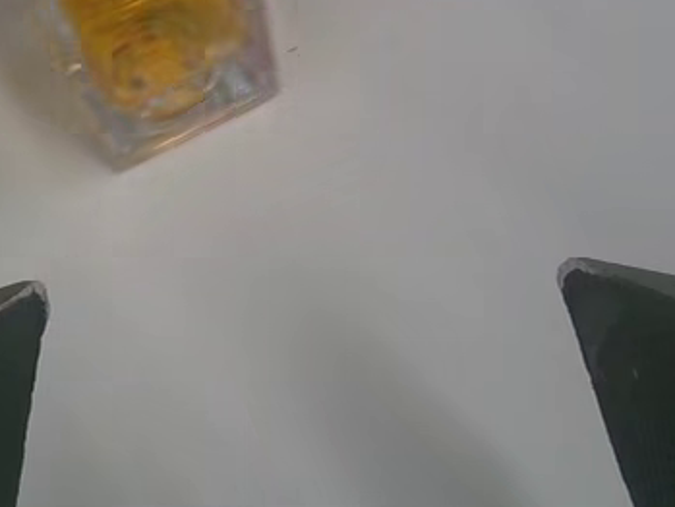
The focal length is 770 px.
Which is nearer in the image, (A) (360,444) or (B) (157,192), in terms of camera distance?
(A) (360,444)

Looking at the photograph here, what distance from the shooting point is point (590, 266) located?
0.330 ft

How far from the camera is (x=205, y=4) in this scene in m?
0.178

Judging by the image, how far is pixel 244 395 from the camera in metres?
0.155

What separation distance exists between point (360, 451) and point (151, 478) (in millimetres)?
40

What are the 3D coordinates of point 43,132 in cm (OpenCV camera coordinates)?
(-8.2, -3.4, 20.3)

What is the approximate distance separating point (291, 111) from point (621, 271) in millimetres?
121

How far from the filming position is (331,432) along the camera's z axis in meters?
0.150

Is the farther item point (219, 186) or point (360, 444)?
point (219, 186)

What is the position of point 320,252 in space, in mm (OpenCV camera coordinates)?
(-4, 0, 175)

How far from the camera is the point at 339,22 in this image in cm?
21.9

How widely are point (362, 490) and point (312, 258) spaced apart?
0.053 meters

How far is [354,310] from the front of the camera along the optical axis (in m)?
0.165

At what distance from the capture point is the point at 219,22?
18.3cm

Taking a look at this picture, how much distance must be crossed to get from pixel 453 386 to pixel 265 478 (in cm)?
4.0

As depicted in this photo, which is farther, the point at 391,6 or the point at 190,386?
the point at 391,6

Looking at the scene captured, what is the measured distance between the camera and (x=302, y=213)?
182 millimetres

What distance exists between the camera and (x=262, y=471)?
0.146 metres

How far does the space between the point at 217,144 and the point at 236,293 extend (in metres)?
0.047

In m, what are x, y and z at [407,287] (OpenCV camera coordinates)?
(0.014, 0.007, 0.167)

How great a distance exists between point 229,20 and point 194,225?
5.1 centimetres
